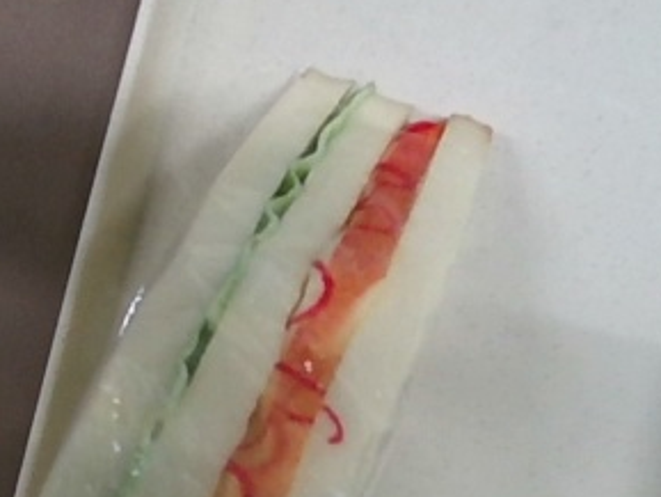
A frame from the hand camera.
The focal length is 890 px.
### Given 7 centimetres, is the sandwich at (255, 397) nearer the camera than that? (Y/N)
N

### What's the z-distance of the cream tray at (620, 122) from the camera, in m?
Depth: 0.217 metres.

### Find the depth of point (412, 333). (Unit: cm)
I'd estimate 16.8 centimetres.

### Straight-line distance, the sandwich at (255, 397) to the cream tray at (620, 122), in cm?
Approximately 11.9 centimetres.

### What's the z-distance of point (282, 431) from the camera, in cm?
Roughly 14.8 centimetres from the viewpoint.

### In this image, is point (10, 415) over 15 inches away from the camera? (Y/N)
N

